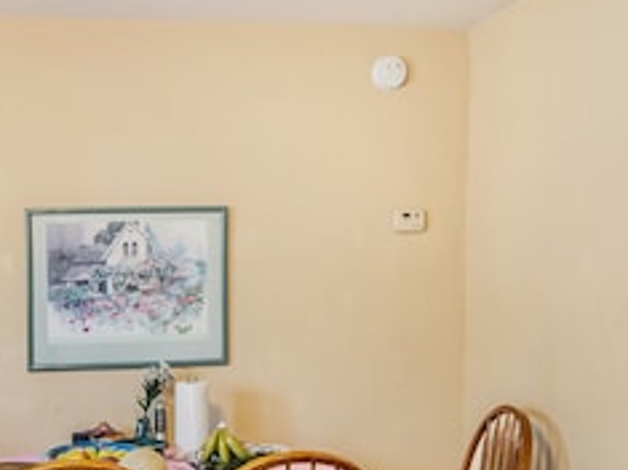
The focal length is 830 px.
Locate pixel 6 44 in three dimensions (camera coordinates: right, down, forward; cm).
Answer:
(-116, -72, 302)

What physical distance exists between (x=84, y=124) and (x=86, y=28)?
1.20ft

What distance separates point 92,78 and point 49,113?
0.21m

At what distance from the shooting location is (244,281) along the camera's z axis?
3.24 m

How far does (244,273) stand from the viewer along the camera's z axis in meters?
3.24

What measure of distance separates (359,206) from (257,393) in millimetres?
840

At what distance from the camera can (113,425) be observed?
120 inches

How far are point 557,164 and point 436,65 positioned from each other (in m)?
0.76

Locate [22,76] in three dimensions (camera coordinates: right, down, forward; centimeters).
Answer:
(-110, -60, 303)

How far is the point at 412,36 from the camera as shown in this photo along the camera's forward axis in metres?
3.49

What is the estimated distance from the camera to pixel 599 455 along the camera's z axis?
271 centimetres

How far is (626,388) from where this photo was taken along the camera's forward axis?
8.59ft

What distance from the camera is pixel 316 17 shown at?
129 inches

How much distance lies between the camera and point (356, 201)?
3.39m

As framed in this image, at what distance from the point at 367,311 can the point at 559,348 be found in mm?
749

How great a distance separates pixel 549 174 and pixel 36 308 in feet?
6.12

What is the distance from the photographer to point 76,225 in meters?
3.03

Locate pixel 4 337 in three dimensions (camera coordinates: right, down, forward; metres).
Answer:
(-1.17, 0.38, 2.95)
